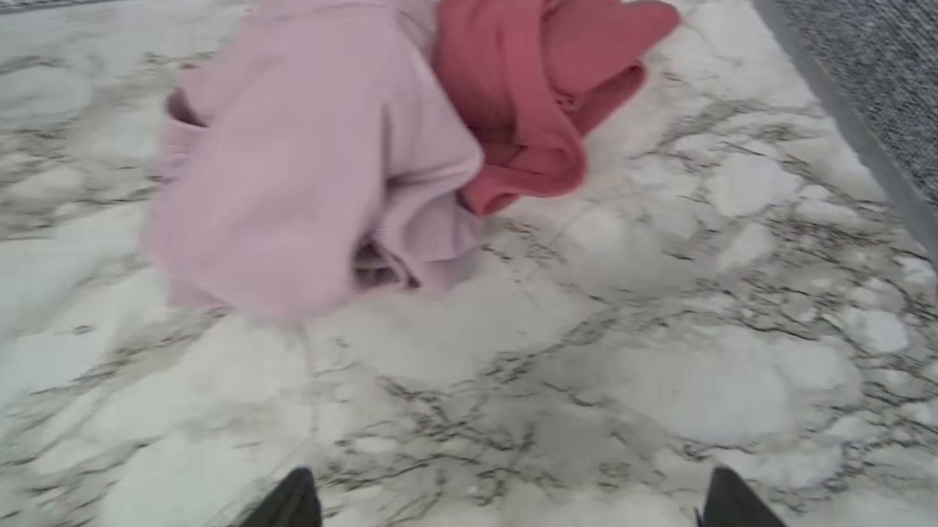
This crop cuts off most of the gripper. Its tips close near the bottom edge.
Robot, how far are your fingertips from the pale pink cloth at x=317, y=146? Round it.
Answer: approx. 17 centimeters
